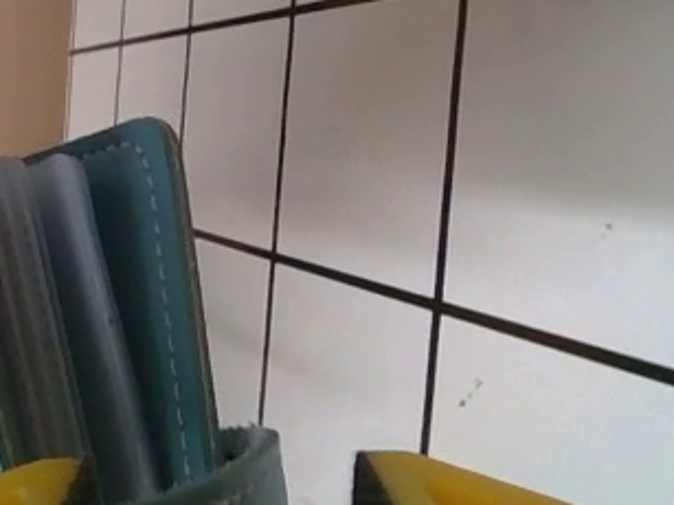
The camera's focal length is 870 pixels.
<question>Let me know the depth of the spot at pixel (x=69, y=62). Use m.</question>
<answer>0.597 metres.</answer>
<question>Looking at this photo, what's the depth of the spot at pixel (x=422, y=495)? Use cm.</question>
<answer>8.1 centimetres.</answer>
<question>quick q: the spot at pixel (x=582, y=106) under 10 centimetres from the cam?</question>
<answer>No.</answer>
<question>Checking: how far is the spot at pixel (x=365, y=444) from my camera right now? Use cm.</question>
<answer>30.7 centimetres.</answer>
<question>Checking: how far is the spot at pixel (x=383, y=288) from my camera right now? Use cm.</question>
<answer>30.0 centimetres.</answer>
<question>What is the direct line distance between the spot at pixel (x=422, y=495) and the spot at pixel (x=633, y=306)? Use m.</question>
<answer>0.152 metres.</answer>
